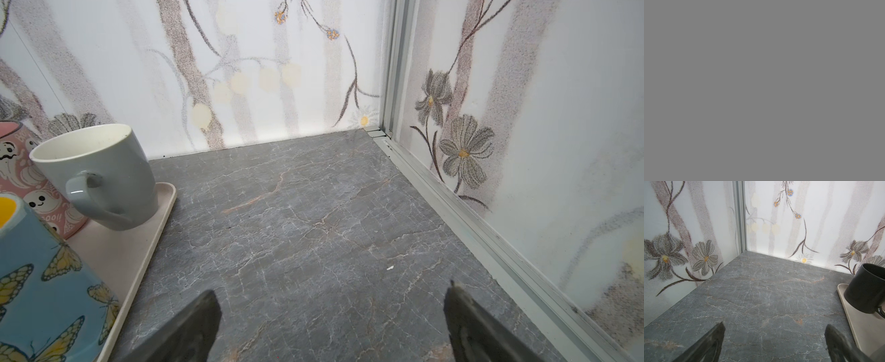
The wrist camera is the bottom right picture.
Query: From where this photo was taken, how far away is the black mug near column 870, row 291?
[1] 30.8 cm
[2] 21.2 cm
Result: [2] 21.2 cm
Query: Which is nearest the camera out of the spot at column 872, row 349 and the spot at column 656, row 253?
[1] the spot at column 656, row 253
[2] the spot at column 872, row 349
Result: [2] the spot at column 872, row 349
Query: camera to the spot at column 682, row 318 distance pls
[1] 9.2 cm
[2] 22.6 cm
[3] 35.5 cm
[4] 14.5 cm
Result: [2] 22.6 cm
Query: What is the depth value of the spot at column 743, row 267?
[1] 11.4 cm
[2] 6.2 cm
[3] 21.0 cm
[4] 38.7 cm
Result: [4] 38.7 cm
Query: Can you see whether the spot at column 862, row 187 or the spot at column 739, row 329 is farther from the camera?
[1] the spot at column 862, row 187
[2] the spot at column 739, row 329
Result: [1] the spot at column 862, row 187
